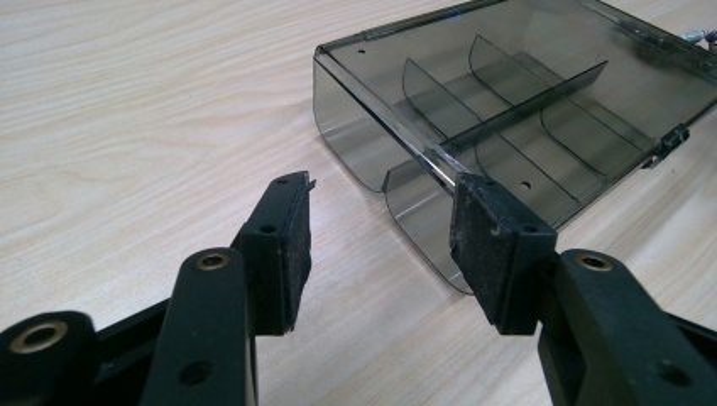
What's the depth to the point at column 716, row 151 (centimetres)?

23.4 centimetres.

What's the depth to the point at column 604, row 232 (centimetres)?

18.6 centimetres.

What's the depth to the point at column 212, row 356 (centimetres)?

5.2 centimetres.

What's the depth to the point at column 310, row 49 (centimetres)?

24.6 centimetres.

